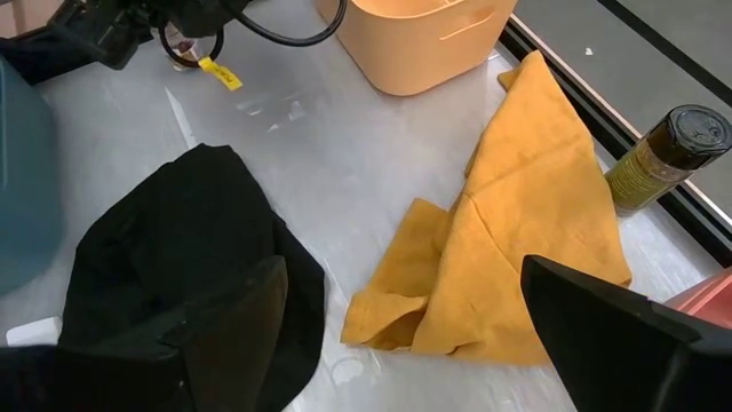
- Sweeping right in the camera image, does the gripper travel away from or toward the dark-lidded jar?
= toward
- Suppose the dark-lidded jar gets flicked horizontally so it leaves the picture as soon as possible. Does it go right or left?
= right
